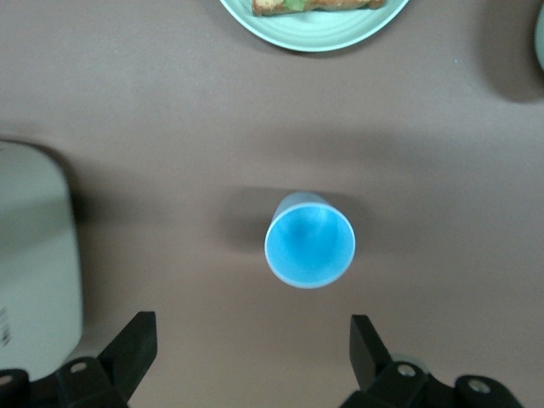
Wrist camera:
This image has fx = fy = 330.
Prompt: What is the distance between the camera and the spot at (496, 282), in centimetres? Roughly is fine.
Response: about 38 centimetres

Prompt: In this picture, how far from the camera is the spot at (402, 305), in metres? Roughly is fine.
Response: about 0.39 metres

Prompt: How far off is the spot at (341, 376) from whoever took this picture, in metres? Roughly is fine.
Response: about 0.42 metres

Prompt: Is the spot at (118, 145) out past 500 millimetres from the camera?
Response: nope

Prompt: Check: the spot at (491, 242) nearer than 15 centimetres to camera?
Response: nope

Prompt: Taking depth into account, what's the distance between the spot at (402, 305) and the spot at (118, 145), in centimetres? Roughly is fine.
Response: about 36 centimetres

